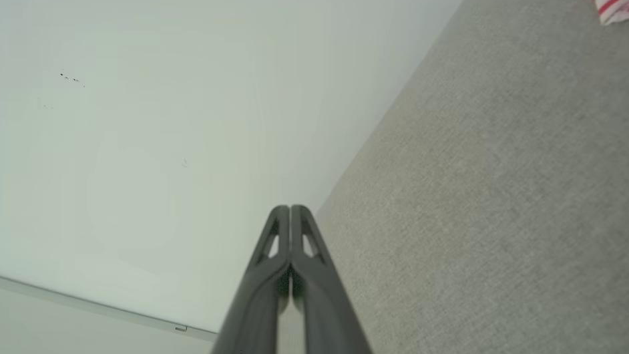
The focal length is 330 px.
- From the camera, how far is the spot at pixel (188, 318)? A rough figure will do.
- 102 centimeters
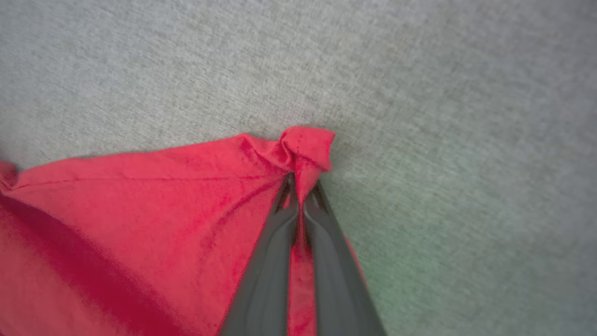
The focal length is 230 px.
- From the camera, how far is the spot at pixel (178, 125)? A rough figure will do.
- 10 centimeters
